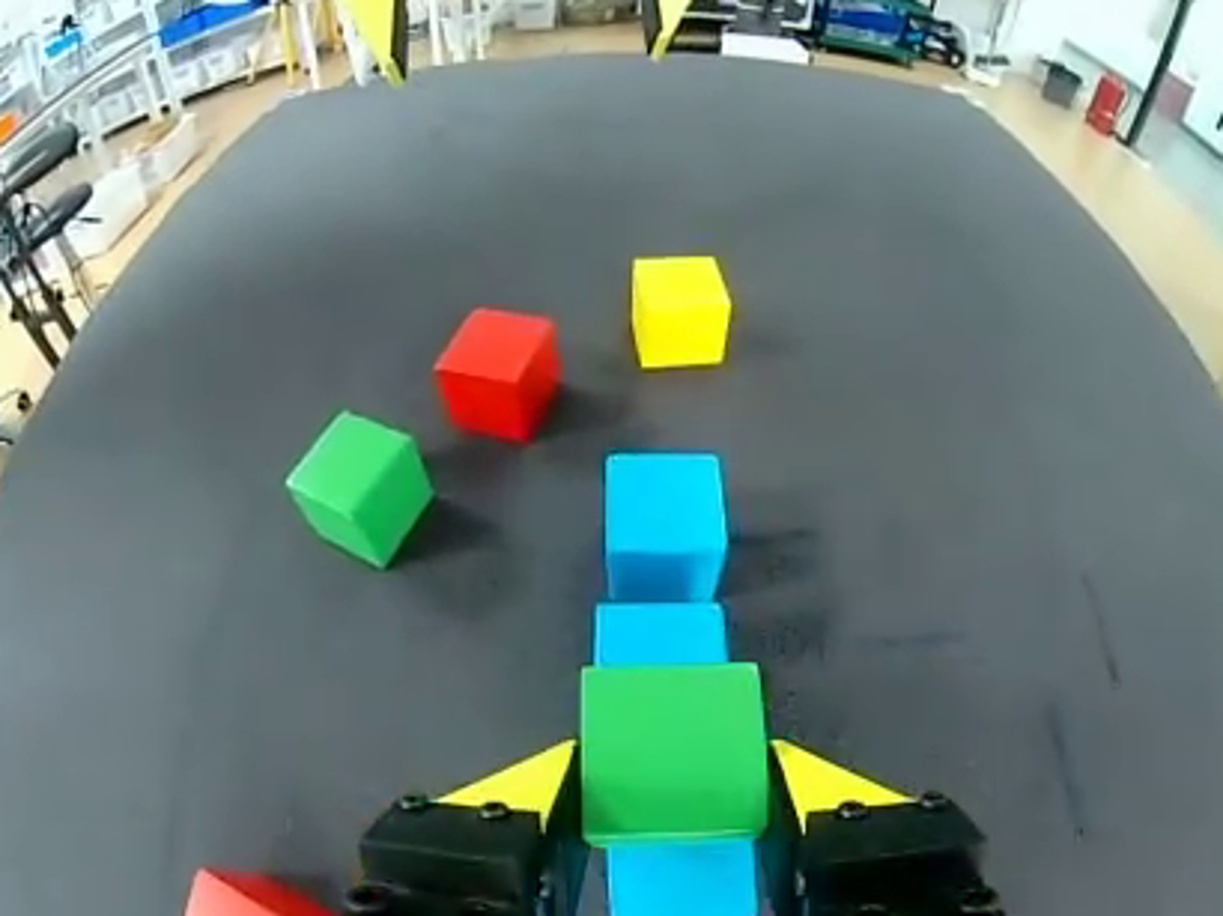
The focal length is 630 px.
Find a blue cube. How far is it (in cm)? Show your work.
Pixel: (666, 535)
Opposite edges: (607, 528), (726, 528)
Apparent size = 726 - 607 = 119 px
True size ≈ 3.0 cm
Distance from the camera = focal length × true size / apparent size = 630 × 3.0 / 119 = 15.9 cm
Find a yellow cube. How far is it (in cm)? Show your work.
Pixel: (681, 302)
Opposite edges: (633, 313), (729, 313)
Apparent size = 729 - 633 = 96 px
True size ≈ 3.3 cm
Distance from the camera = focal length × true size / apparent size = 630 × 3.3 / 96 = 21.7 cm
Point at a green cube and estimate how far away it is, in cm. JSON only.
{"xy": [672, 753], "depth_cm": 9.3}
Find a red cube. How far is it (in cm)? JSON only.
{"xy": [493, 371], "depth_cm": 18.1}
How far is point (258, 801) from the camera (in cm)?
13.1
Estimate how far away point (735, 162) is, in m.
0.322
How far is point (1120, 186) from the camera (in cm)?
238.4
